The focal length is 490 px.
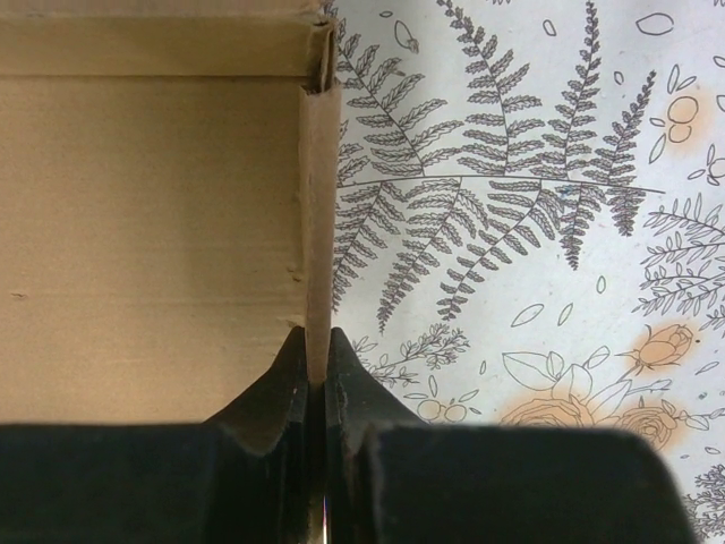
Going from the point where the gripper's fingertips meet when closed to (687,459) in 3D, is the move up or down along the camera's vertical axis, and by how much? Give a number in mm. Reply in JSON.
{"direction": "down", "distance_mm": 57}

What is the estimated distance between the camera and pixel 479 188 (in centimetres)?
15.4

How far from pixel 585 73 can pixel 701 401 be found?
13.8 centimetres

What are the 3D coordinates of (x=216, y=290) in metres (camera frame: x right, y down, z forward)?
(-0.047, 0.006, 0.153)

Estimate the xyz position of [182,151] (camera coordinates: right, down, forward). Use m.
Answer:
(-0.051, -0.034, 0.135)

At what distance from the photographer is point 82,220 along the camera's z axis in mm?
139

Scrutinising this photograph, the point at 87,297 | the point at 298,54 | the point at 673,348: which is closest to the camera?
the point at 298,54

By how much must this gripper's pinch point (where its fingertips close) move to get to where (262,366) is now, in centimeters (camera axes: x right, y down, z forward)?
(-2.1, 1.2, 1.7)

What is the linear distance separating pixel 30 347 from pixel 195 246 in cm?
6.8

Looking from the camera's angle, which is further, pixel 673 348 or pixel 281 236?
pixel 673 348

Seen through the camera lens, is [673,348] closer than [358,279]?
No

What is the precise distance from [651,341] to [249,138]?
0.157 meters

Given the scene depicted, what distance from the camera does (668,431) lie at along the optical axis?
0.668ft

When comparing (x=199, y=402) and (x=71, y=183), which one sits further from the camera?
(x=199, y=402)

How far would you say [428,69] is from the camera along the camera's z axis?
5.43 inches

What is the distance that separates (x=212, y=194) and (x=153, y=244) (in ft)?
0.080

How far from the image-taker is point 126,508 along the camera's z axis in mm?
29

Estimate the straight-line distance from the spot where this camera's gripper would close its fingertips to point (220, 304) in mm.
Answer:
34

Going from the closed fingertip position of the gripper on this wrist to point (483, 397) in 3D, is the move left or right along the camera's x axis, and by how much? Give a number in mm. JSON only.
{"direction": "right", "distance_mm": 58}

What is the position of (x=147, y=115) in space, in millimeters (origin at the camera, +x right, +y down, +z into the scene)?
(-59, -43, 130)

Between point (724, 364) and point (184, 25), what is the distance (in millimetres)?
216

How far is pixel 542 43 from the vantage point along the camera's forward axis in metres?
0.139

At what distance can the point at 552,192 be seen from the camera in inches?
6.18

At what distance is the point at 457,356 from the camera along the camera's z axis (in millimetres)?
177

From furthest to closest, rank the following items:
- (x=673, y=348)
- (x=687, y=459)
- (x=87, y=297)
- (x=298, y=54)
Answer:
(x=687, y=459) > (x=673, y=348) > (x=87, y=297) > (x=298, y=54)

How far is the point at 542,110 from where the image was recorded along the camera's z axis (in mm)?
147

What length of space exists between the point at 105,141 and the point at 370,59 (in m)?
0.077
